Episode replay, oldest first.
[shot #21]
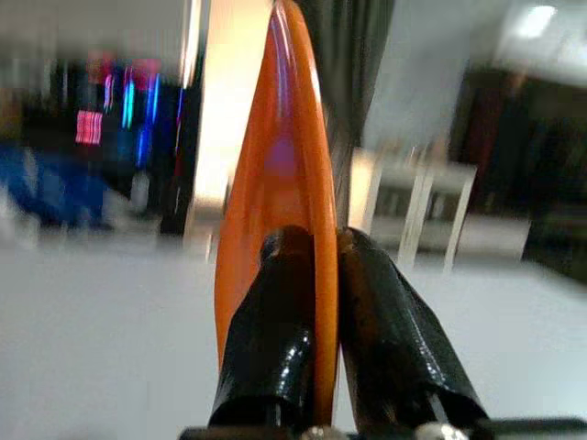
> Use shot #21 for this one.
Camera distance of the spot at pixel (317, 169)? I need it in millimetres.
Approx. 74 mm
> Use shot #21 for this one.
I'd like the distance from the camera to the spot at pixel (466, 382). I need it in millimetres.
Approx. 64 mm
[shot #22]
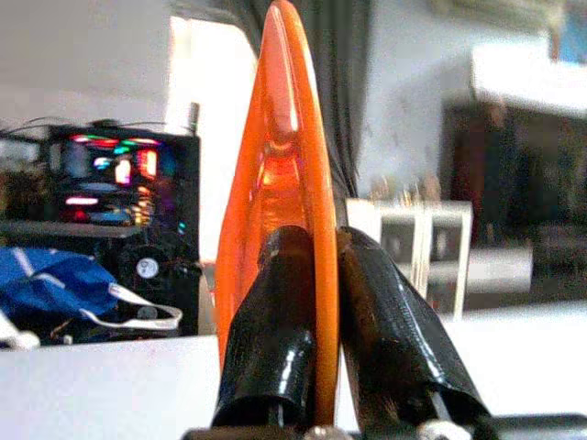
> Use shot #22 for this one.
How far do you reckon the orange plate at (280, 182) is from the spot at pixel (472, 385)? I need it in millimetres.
Approx. 106 mm
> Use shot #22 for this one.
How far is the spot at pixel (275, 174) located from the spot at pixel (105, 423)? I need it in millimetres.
Approx. 388 mm
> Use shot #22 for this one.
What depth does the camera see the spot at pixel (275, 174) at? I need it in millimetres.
Approx. 156 mm
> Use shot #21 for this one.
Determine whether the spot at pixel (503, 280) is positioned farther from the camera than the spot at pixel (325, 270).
Yes
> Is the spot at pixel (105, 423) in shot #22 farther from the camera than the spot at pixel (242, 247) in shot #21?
Yes
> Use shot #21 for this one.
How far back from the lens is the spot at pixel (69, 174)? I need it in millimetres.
Approx. 842 mm
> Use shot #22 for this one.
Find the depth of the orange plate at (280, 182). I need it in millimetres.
Approx. 154 mm
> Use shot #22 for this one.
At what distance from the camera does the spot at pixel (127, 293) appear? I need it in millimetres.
Approx. 765 mm
